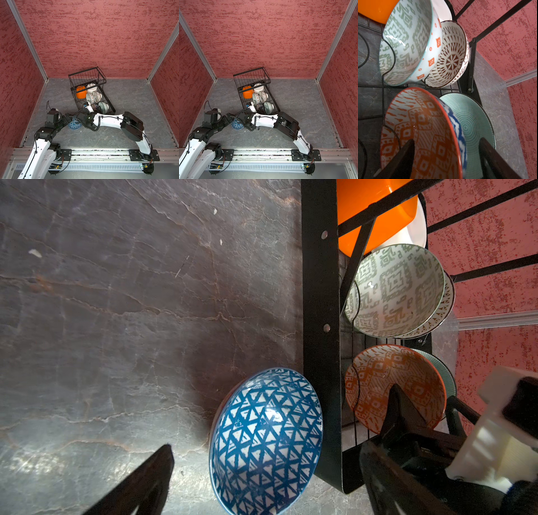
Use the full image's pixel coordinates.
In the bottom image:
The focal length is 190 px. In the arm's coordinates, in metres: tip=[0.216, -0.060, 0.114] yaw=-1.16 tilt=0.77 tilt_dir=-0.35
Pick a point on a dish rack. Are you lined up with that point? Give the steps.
Dish rack: at (320, 295)
Spot straight below the gripper: (202, 408)
Offset right in the image ≈ 0.111 m
Offset up in the image ≈ 0.110 m
Image right, in the arm's axes = (cos(yaw), sin(yaw)) = (cos(-1.16), sin(-1.16)) = (0.399, -0.917)
Image up, in the arm's axes = (-sin(yaw), cos(yaw)) = (0.917, 0.399)
Move = offset right × image right + offset up × image up = 0.111 × (0.399, -0.917) + 0.110 × (0.917, 0.399) = (0.145, -0.058) m
New position = tip + move = (0.216, -0.060) + (0.145, -0.058) = (0.361, -0.118) m
Length of the move = √(0.145² + (-0.058)²) = 0.156 m
Lined up (within 0.02 m)? 0.156 ≥ 0.02, so no
